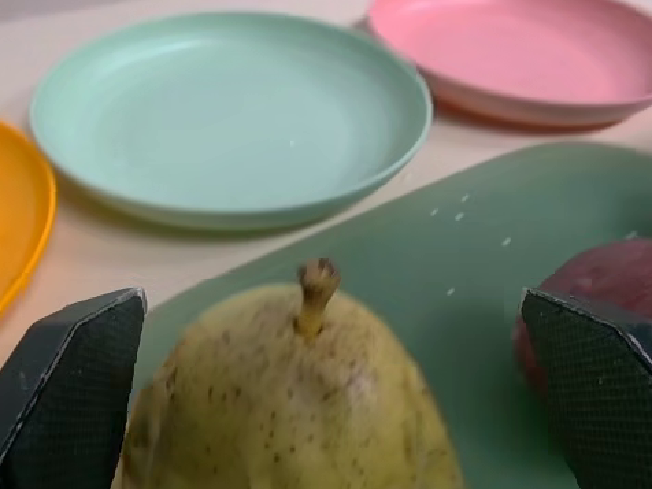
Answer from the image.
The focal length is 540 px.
<question>Depth check: which is nearer the camera, the surface at 578,6 or the surface at 623,485?</question>
<answer>The surface at 623,485.</answer>
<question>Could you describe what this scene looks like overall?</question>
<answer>A yellowish-green pear with brown speckles sits close to the camera, between two dark gripper fingers. Behind it are a green surface, a partly hidden dark red object, and mint green, pink and orange-yellow plates on a pale tabletop.</answer>
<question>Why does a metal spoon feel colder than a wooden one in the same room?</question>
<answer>Metal conducts heat away from your hand faster than wood does.</answer>
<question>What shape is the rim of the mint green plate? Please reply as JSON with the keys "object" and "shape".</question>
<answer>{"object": "mint green plate", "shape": "round"}</answer>
<question>Say the depth of the pear seen at 292,449.</question>
<answer>0.072 m.</answer>
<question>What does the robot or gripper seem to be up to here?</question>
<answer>Reaching to grasp a pear</answer>
